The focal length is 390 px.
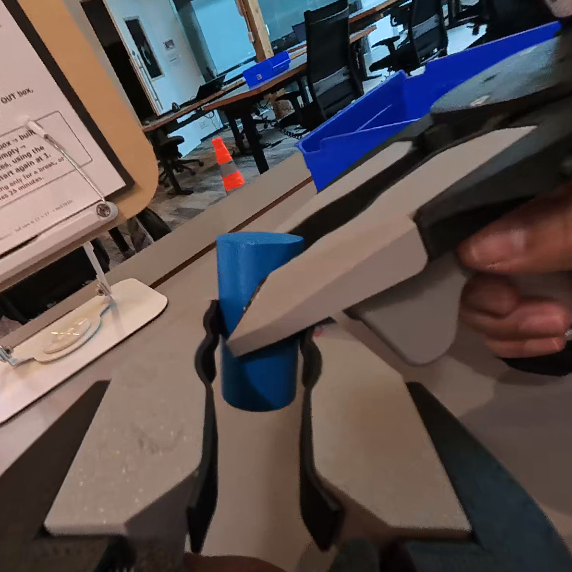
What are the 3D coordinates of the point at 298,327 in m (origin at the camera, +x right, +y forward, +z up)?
(0.003, 0.115, -0.014)

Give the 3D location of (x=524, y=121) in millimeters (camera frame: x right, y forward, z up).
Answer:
(65, 119, 44)

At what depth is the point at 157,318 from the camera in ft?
1.377

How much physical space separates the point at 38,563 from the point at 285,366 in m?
0.092

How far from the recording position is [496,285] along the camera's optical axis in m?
0.151

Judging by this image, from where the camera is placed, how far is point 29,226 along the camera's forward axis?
12.78 inches

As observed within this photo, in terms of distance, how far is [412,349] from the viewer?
0.133 m

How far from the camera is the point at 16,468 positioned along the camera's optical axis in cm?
6.5

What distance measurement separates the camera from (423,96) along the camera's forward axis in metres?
0.501

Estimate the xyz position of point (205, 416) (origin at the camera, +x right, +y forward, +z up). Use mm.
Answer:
(-18, 80, -29)

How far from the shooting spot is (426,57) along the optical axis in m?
3.751

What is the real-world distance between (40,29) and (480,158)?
0.393m

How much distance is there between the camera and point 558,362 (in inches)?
7.11

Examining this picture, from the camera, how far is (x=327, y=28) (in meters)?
2.801
